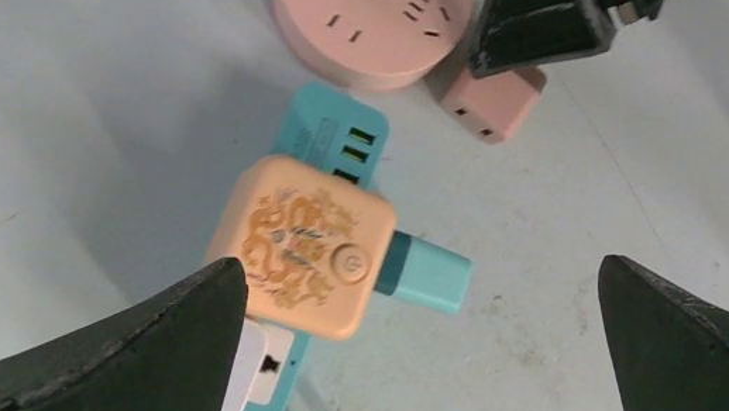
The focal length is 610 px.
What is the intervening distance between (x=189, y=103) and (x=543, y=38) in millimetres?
172

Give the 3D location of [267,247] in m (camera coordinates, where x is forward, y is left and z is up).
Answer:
(0.216, 0.033, -0.014)

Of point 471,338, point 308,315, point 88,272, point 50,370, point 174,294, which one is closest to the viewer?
point 50,370

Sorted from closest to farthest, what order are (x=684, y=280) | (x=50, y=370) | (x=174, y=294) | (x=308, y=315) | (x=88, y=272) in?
(x=50, y=370) < (x=174, y=294) < (x=308, y=315) < (x=88, y=272) < (x=684, y=280)

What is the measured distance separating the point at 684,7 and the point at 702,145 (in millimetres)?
94

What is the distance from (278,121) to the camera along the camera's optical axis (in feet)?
1.029

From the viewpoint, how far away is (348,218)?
22.5 centimetres

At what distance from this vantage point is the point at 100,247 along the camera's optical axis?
0.955 ft

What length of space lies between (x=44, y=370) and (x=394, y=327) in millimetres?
243

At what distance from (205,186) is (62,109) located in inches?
2.81

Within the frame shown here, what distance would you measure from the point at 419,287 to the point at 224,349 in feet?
0.410

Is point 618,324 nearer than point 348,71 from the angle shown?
Yes

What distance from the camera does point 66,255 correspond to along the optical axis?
0.288m

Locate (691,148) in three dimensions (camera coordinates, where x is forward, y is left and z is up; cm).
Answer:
(36.9, -21.1, 3.7)

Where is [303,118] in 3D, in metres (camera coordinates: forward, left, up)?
(0.286, 0.027, 0.040)

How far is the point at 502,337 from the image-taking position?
329 mm

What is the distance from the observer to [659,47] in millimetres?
371

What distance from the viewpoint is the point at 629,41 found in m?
0.366

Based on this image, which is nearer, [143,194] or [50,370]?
[50,370]

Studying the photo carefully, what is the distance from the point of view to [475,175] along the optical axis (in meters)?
0.335

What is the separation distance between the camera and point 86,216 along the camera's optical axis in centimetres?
29.1

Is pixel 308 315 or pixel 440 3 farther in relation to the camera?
pixel 440 3

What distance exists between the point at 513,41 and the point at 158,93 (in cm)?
17.1
